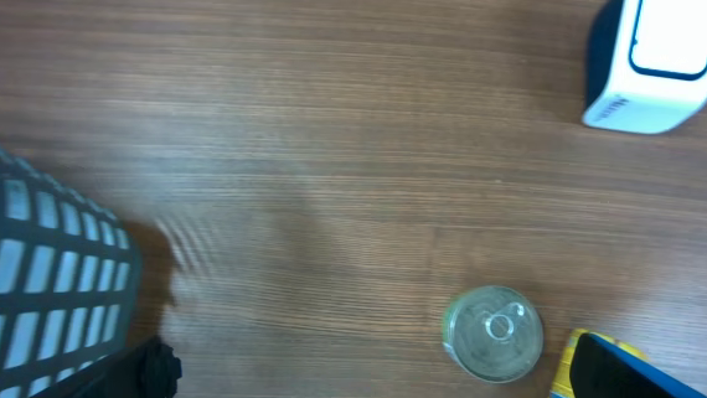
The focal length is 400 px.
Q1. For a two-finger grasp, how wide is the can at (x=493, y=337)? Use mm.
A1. 79

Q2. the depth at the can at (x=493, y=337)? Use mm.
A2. 320

